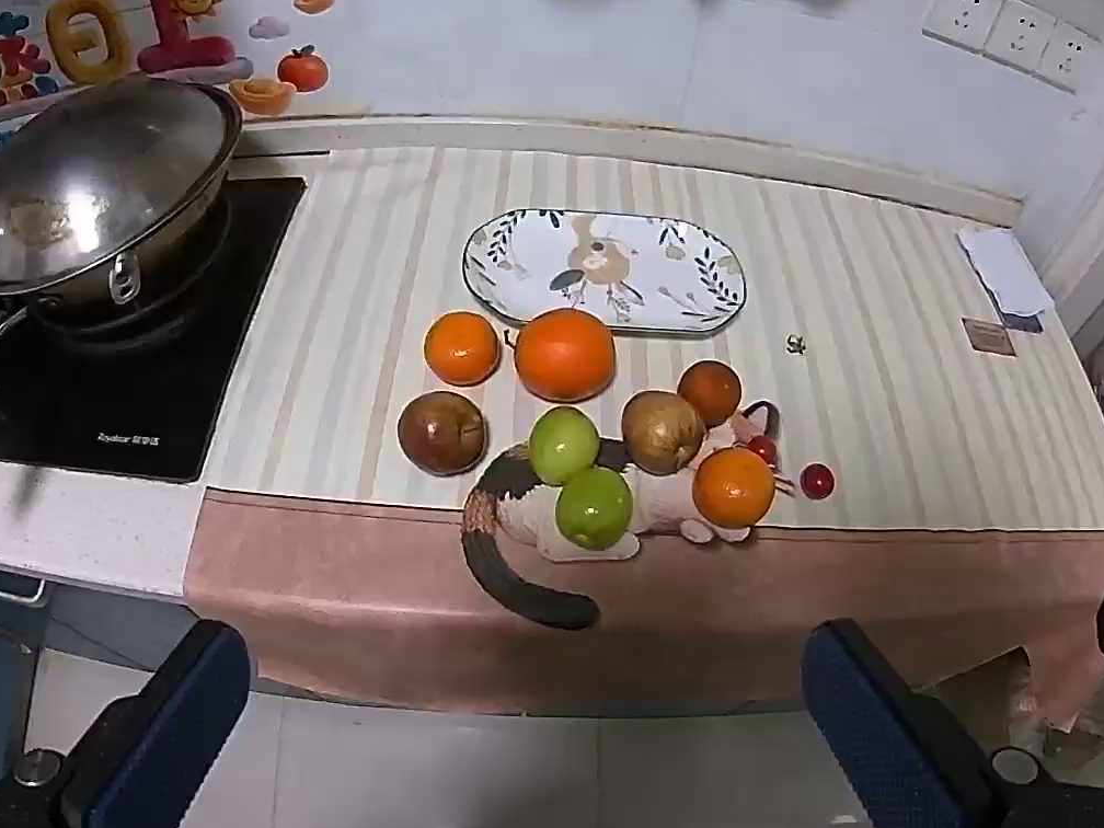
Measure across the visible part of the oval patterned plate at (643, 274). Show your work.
True span ≈ 28.2 cm
Opposite edges: (464, 258), (745, 283)
Span in pixels = √((745 - 464)² + (283 - 258)²) = 282 px
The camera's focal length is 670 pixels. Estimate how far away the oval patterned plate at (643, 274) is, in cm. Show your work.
Distance from the camera = focal length · true span / span in pixels = 670 · 28.2 / 282 = 67.0 cm
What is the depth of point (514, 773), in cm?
110.6
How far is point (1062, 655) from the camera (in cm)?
63.5
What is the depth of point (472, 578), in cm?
49.5
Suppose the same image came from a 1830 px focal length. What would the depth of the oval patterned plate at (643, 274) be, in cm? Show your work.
Distance from the camera = focal length · true span / span in pixels = 1830 · 28.2 / 282 = 183.0 cm
